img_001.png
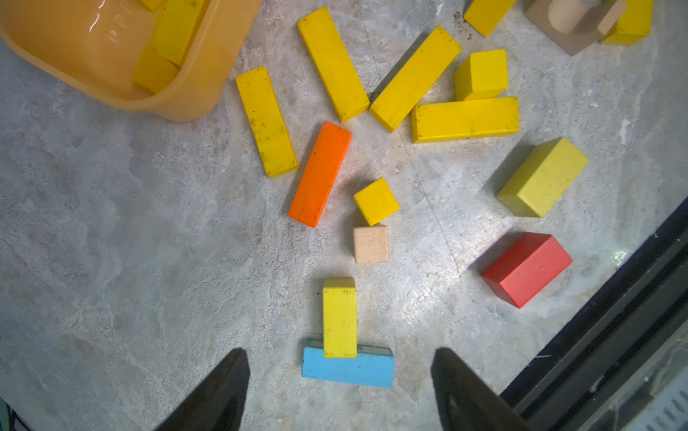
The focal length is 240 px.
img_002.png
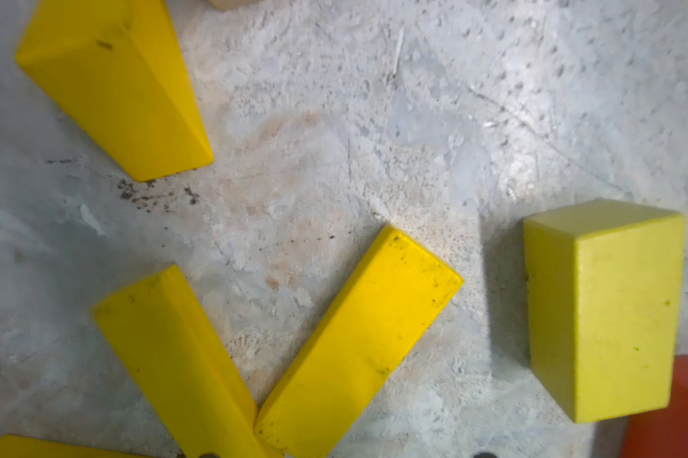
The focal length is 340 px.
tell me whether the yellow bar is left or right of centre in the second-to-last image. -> right
